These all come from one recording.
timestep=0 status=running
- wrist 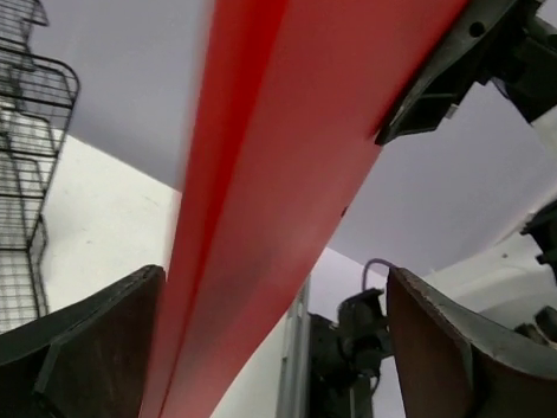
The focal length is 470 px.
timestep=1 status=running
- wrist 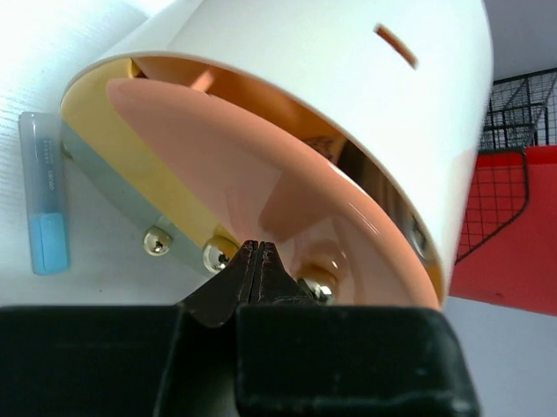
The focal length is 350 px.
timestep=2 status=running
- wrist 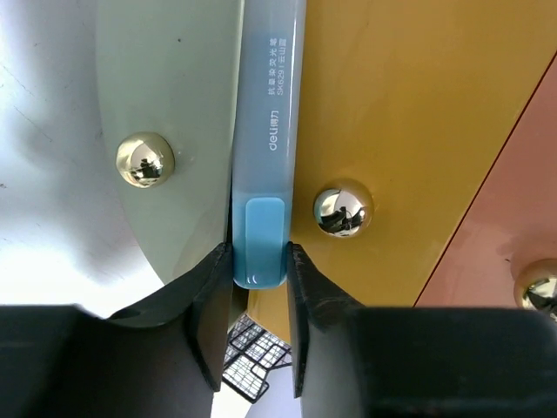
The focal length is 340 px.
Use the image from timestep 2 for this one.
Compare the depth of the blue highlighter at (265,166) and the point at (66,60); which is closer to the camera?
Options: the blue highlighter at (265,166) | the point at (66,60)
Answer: the blue highlighter at (265,166)
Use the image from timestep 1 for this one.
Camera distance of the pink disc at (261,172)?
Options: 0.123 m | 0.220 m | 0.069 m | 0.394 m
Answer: 0.123 m
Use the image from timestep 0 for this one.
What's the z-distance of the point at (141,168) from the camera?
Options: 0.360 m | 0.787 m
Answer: 0.787 m
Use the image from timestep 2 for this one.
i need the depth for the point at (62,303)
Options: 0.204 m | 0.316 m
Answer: 0.204 m
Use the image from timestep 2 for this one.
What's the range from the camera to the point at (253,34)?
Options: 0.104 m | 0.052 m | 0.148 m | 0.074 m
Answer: 0.104 m
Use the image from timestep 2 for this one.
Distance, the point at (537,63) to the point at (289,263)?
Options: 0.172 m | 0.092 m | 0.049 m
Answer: 0.092 m
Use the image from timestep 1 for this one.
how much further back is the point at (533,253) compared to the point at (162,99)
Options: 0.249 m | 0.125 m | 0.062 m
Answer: 0.249 m
